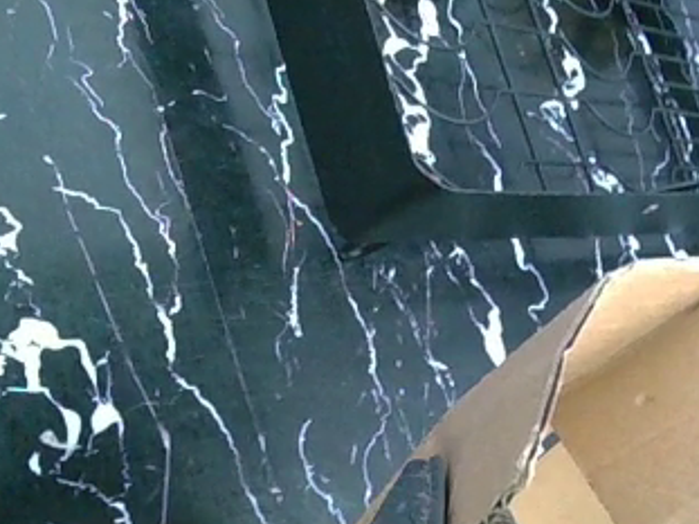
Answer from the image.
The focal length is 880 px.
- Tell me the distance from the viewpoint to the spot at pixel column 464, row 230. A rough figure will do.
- About 13in.
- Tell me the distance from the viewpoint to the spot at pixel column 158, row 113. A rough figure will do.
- About 13in.
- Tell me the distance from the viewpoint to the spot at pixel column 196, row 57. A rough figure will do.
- About 14in.
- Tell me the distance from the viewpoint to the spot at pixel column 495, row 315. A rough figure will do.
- About 15in.
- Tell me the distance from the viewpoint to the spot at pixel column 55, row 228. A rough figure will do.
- About 11in.
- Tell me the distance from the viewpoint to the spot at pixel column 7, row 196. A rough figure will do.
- About 11in.
